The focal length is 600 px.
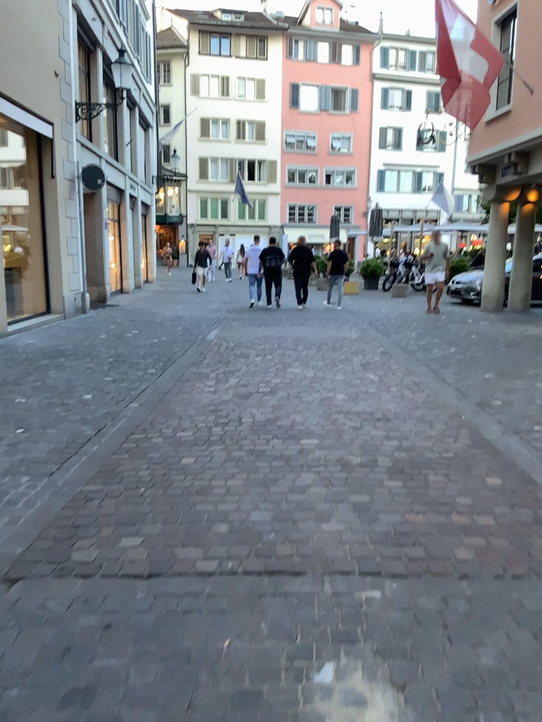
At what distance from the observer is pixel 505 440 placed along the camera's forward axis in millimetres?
4195

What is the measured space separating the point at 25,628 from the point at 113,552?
0.56 m

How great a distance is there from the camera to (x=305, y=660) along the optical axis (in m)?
1.85

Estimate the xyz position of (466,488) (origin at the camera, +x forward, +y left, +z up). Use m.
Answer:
(3.29, -1.08, -0.74)

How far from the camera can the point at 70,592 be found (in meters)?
2.26

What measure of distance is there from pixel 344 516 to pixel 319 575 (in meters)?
0.57

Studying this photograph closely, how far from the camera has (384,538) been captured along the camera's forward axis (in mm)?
2678

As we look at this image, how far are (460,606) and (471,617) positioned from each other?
7 cm

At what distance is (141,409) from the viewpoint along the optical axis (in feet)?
16.4

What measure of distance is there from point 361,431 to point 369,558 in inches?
72.2

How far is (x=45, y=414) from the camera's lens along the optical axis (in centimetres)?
471

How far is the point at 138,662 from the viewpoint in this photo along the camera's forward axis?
6.06ft

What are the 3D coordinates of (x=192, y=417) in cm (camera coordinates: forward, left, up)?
(470, 61, -51)

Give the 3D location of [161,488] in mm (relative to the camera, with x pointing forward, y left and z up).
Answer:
(3297, 601, -745)

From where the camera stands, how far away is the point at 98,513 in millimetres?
2982

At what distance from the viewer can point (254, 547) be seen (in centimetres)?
260

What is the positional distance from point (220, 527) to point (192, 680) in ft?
3.41
